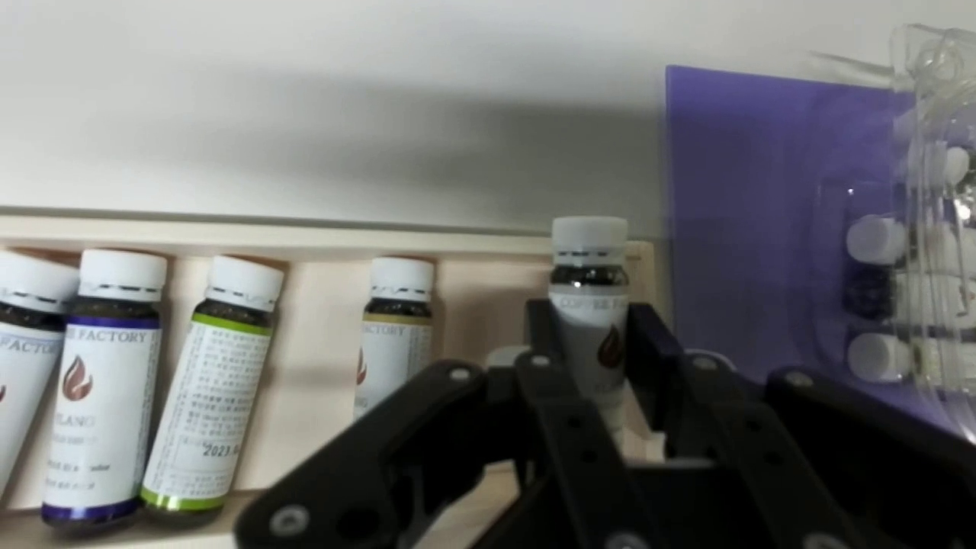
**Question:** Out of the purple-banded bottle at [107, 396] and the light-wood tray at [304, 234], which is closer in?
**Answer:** the purple-banded bottle

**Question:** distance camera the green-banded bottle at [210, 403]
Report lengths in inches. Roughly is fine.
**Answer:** about 7in

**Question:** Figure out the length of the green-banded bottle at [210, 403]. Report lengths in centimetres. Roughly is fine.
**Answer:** about 8cm

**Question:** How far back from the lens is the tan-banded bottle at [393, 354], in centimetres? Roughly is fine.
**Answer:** about 18cm

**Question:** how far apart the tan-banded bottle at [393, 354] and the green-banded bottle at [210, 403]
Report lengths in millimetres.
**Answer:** about 56mm

